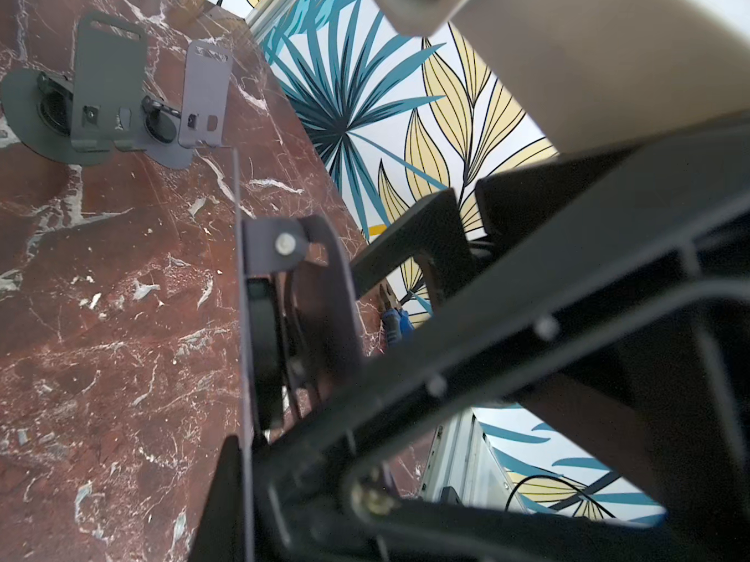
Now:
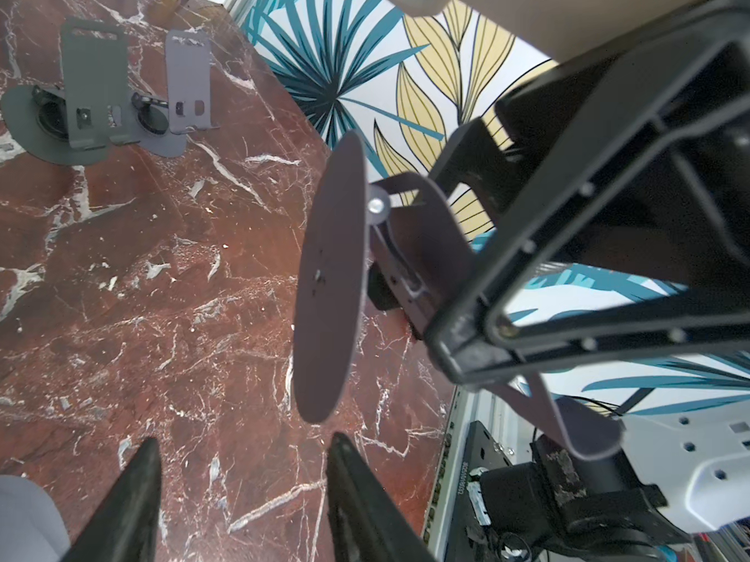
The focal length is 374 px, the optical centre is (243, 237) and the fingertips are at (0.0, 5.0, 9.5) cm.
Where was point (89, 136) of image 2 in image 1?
[93, 137]
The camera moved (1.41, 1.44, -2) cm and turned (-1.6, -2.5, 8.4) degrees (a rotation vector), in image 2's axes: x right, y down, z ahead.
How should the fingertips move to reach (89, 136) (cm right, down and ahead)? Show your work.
Same point in image 1: (93, 137)
Lens distortion: small
Corrected for the turn = (93, 137) rotated by (1.6, 2.5, -8.4) degrees = (97, 149)
Parallax in y = 149 - 136 = 13 px
Pixels from centre = 149 - 237 = -88 px
Depth = (focal length × move down - pixels from centre × move ahead) / parallax = (374 × 1.44 - (-88) × (-2)) / 13 = (538.56 - 176) / 13 = 362.56 / 13 = 27.9 cm
Right of the camera ≈ -11.6 cm
Down from the camera ≈ -7.1 cm
From the fingertips = (right, down, depth) - fingertips = (-11.6, -7.1, 27.9) - (0.0, 5.0, 9.5) = (-11.6, -12.1, 18.4) cm
Would closing now pinch that exact spot? no
